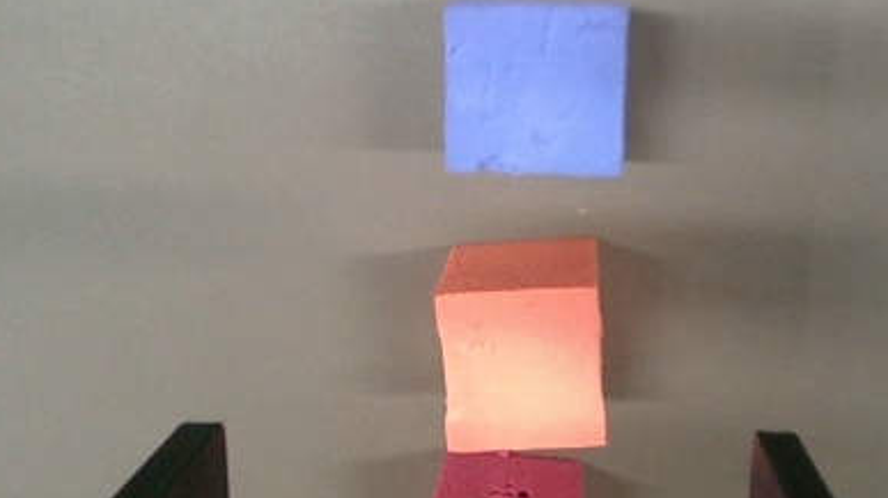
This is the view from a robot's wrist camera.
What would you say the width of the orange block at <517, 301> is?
About 0.057 m.
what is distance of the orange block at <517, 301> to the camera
About 0.322 m.
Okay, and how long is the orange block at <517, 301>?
About 0.081 m.
